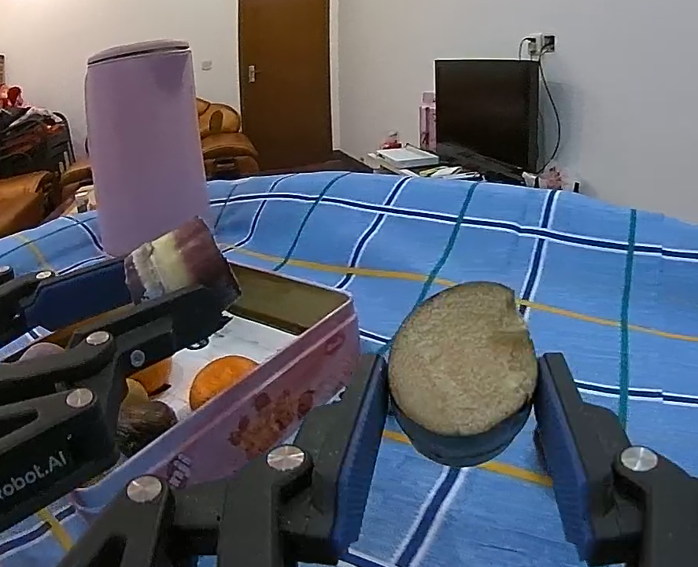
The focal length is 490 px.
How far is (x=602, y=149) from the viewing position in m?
1.487

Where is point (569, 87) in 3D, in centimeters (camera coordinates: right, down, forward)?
(80.7, -73.9, 157.0)

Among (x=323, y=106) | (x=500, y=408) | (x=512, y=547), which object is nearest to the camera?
(x=500, y=408)

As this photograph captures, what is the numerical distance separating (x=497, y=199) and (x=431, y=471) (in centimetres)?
28.6

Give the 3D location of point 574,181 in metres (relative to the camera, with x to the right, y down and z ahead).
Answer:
(0.846, -0.386, 1.660)

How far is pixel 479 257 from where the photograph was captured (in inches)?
15.74

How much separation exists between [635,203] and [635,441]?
58.11 inches

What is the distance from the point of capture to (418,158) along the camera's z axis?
2329mm

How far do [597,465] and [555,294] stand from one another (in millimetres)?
302

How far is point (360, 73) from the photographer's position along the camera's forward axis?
3703 millimetres

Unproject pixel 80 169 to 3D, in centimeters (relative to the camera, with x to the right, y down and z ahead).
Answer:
(-199.2, -74.8, 305.6)

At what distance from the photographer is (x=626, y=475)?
6.6 cm

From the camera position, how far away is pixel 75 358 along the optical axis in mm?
114

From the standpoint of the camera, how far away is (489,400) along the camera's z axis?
0.336 ft

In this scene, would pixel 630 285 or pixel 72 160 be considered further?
pixel 72 160

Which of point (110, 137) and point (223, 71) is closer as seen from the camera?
point (110, 137)

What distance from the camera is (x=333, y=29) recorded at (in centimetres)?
414.0

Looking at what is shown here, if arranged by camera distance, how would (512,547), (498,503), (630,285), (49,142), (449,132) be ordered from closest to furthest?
(512,547)
(498,503)
(630,285)
(449,132)
(49,142)

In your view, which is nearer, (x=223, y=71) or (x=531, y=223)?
(x=531, y=223)

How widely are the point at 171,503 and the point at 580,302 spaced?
1.099 ft

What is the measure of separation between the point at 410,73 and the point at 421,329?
3.053 metres

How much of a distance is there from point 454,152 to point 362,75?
1831 millimetres

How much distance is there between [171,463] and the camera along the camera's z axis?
0.192 meters
